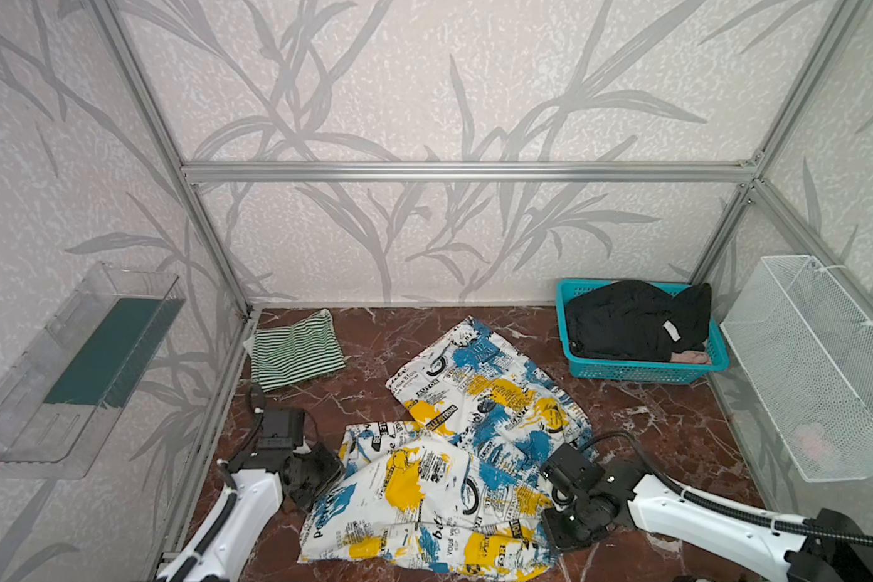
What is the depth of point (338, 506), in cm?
85.1
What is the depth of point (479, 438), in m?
0.979
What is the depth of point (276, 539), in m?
0.859
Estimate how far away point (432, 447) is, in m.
0.952
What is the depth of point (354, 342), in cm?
116.3
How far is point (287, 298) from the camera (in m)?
1.266
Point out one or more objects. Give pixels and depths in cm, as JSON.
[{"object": "black garment", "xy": [612, 320], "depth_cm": 107.9}, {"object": "teal plastic laundry basket", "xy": [680, 369], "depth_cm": 102.7}]
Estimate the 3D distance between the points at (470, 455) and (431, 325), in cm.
38.9
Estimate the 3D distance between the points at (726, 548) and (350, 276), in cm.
99.3
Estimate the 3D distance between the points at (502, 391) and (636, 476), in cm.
46.5
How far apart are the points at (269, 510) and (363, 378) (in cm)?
53.5
